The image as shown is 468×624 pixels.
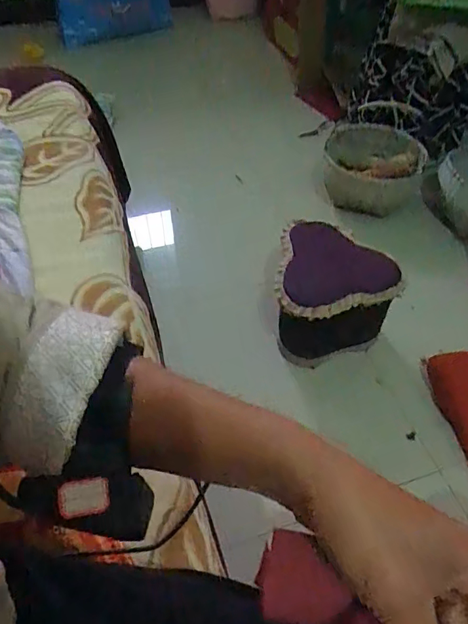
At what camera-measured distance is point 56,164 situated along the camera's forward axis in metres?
0.895

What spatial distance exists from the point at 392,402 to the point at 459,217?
601mm

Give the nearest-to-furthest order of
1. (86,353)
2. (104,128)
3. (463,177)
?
(86,353), (104,128), (463,177)

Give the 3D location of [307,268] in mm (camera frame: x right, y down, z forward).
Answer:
(159, -94, 1056)

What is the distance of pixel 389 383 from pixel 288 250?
0.368 m

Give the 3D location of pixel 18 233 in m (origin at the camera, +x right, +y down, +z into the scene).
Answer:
(-0.332, -0.122, 0.753)

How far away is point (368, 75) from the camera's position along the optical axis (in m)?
1.420

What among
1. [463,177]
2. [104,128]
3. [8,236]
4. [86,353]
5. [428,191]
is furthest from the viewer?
[428,191]

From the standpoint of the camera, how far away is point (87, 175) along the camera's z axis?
911 millimetres

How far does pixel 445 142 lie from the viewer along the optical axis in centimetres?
155.3

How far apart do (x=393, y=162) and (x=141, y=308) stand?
1056mm

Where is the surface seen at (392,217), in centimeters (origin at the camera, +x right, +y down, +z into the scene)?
(45.5, -27.2, 140.5)

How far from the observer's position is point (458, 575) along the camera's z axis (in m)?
0.233

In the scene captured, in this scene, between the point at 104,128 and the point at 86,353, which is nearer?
the point at 86,353

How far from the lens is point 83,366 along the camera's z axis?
10.38 inches

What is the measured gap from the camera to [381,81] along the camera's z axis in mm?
1408

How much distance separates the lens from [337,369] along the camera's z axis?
1112 millimetres

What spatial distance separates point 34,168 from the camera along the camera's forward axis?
2.880 feet

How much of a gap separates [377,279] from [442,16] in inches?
29.32

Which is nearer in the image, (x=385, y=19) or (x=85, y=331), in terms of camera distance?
(x=85, y=331)

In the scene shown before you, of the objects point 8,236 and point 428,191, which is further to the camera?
point 428,191

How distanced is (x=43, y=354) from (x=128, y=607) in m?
0.235

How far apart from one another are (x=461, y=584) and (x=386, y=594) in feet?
0.122
